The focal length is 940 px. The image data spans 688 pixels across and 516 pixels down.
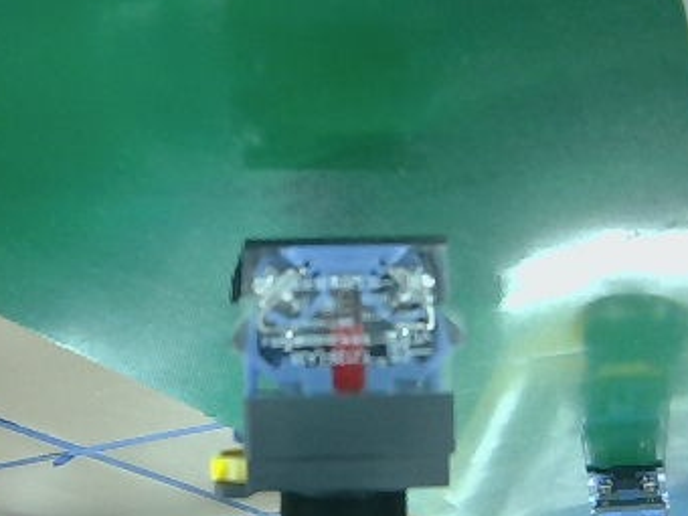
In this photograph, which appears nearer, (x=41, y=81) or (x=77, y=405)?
(x=41, y=81)

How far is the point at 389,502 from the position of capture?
0.477ft

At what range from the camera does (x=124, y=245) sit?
0.182m

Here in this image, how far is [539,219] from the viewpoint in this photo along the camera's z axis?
0.186 meters

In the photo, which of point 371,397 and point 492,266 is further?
point 492,266

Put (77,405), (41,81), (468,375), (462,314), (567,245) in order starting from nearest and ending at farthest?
(41,81) < (567,245) < (462,314) < (468,375) < (77,405)

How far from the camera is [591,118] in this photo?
156 millimetres

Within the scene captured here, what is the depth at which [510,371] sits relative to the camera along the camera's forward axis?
0.862 feet

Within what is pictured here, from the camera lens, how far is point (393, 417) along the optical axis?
141 millimetres

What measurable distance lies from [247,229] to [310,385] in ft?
0.160

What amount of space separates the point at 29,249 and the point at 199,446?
410 mm

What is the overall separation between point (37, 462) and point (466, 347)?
1.395 feet

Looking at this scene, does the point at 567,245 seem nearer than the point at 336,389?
No

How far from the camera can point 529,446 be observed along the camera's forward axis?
0.333 meters

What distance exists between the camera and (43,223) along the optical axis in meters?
0.172

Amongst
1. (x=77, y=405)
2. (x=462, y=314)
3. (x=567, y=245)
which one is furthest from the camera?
(x=77, y=405)

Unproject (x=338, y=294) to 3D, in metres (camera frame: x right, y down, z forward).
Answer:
(-0.001, 0.006, 0.143)

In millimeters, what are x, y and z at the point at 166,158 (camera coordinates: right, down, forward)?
(-30, -17, 157)

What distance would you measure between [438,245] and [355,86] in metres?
0.028

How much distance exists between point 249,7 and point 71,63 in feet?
0.092

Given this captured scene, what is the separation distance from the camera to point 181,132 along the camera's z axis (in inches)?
5.94

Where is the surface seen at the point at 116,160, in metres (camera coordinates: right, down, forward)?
(-0.038, -0.016, 0.156)

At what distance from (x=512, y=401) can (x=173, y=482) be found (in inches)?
16.59
